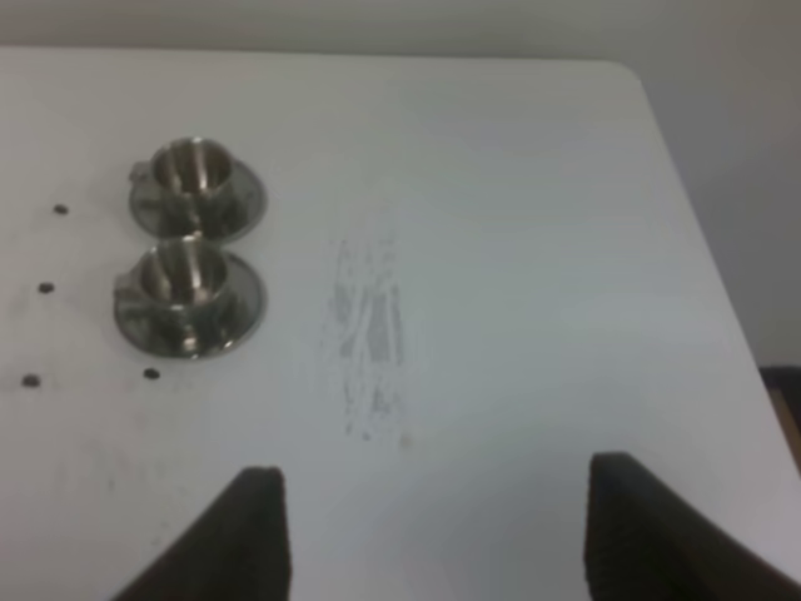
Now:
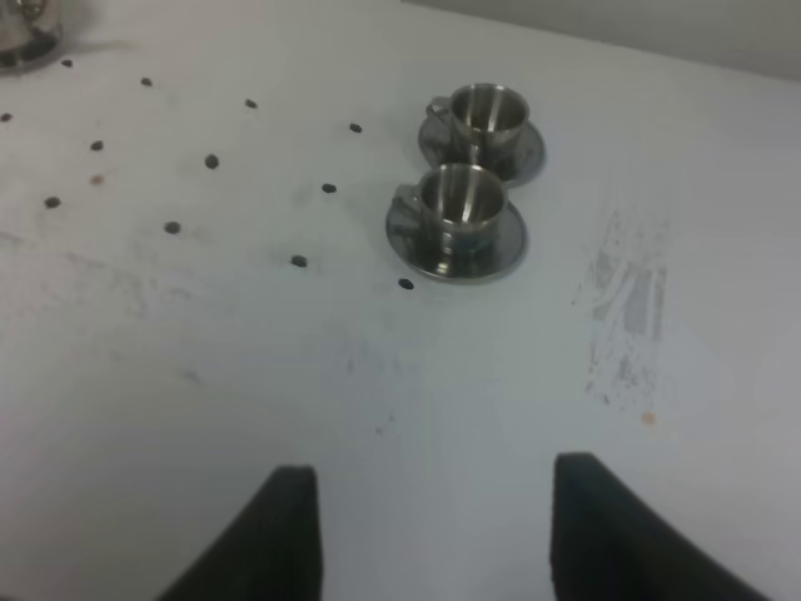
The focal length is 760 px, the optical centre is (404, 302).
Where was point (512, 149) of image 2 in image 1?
[231, 196]
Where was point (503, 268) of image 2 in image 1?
[249, 328]
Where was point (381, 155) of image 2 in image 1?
[95, 234]
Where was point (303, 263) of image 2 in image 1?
[36, 382]
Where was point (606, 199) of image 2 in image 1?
[332, 227]
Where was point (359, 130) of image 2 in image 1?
[66, 211]
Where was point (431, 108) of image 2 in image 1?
[134, 174]
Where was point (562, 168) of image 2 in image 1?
[285, 203]
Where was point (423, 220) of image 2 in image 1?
[152, 306]
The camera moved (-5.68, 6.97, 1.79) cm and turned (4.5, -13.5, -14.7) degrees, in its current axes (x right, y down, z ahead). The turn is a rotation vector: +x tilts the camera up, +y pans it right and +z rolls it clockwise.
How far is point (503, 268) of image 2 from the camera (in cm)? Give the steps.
Match in image 1: (249, 328)
Lens distortion: small
Corrected for the turn = (249, 328) rotated by (-4.5, 13.5, 14.7) degrees = (419, 370)
Shift in y = 370 − 268 = 102 px
Pixels from centre = 370 − 302 = 68 px
Depth = (focal length × move down − pixels from centre × move ahead) ÷ shift = (760 × 6.97 − 68 × 1.79) ÷ 102 = (5297.2 − 121.72) ÷ 102 = 5175.48 ÷ 102 = 50.7 cm
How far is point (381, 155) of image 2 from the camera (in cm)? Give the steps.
Match in image 1: (95, 234)
Lens distortion: small
Corrected for the turn = (95, 234) rotated by (-4.5, 13.5, 14.7) degrees = (306, 247)
Shift in y = 247 − 155 = 92 px
Pixels from centre = 247 − 302 = -55 px
Depth = (focal length × move down − pixels from centre × move ahead) ÷ shift = (760 × 6.97 − (-55) × 1.79) ÷ 92 = (5297.2 − (-98.45)) ÷ 92 = 5395.65 ÷ 92 = 58.6 cm
